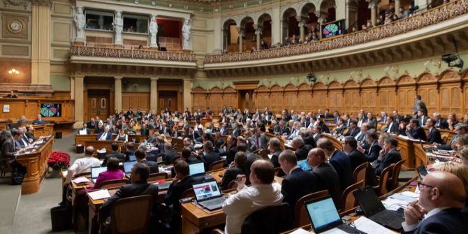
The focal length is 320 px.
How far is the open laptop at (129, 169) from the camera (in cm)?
583.6
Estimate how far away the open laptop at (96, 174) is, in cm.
542.8
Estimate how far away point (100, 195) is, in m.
4.285
